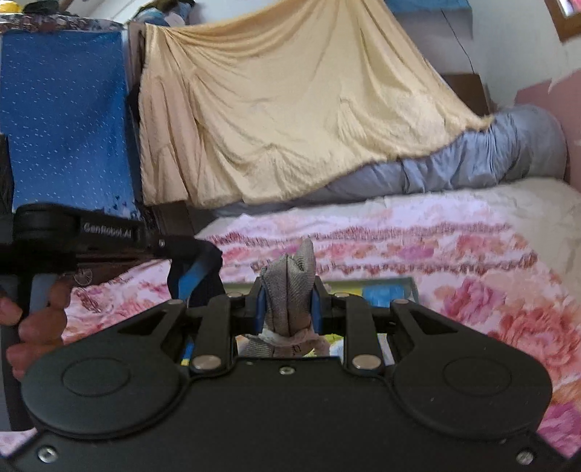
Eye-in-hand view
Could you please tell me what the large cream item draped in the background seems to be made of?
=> It seems to be made of fabric.
How far are the grey sock at (x=291, y=287) and the box at (x=389, y=287) from each other, in cm?
=> 29.3 centimetres.
The grey sock at (x=291, y=287) and point (x=432, y=50): which one is nearer to the camera?
=> The grey sock at (x=291, y=287).
Depth of the box at (x=389, y=287) from the viewer, in cm?
=> 37.6 centimetres.
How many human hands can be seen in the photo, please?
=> One human hand can be seen, at the left edge.
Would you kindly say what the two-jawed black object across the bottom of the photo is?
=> It is a gripper.
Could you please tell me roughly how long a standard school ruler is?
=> About 30 centimetres
